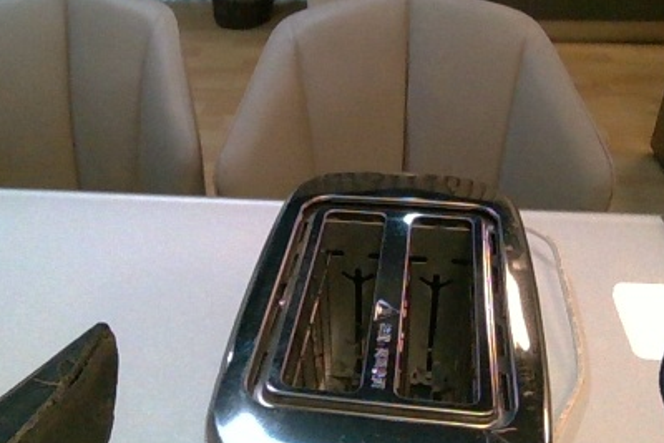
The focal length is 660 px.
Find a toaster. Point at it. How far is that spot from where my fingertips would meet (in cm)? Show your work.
Where the fingertips would meet: at (385, 352), depth ≈ 10.0 cm
Toaster: at (379, 427), depth ≈ 27.8 cm
Forward = object depth − fingertip depth = 27.8 − 10.0 = 17.8 cm
Right of the fingertips ≈ 1.1 cm
Down from the fingertips ≈ 7.2 cm
Total distance = √(forward² + right² + down²) = √(17.8² + 1.1² + 7.2²) = 19.2 cm
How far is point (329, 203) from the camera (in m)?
0.424
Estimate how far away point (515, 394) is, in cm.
29.2
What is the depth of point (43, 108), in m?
0.970
